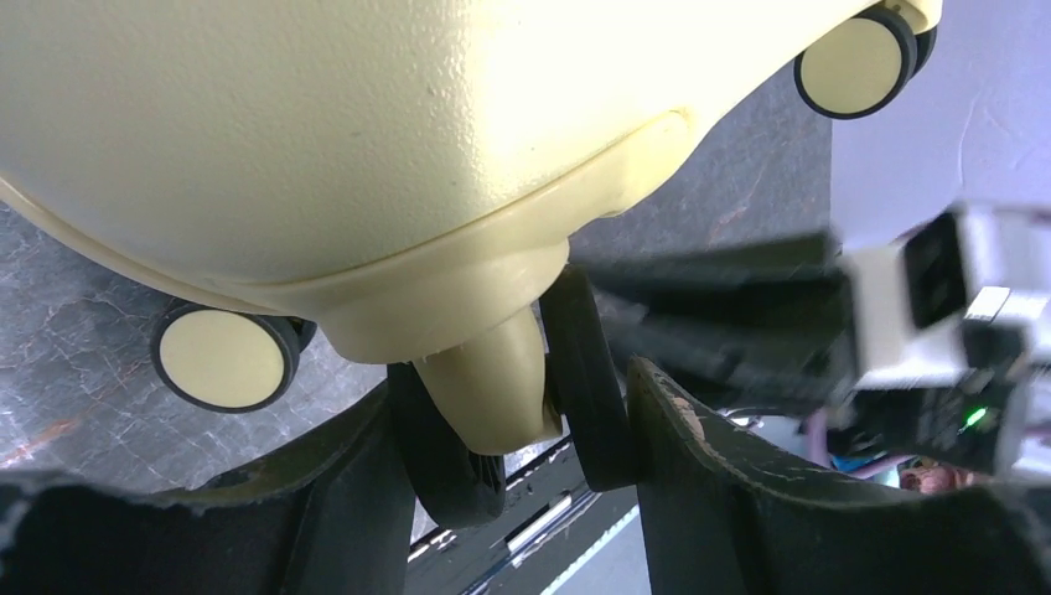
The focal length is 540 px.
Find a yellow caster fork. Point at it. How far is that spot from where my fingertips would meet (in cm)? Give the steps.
Where the fingertips would meet: pixel (526, 366), depth: about 14.9 cm
Yellow caster fork: pixel (496, 378), depth: about 10.6 cm
Ahead = object depth - fingertip depth = 10.6 - 14.9 = -4.3 cm
Right of the fingertips: about -0.5 cm
Down from the fingertips: about -0.3 cm
Distance = sqrt(ahead^2 + right^2 + down^2) = sqrt((-4.3)^2 + (-0.5)^2 + (-0.3)^2) = 4.3 cm
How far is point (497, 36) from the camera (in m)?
0.072
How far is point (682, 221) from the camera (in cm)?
50.2
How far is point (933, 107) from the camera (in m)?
0.640
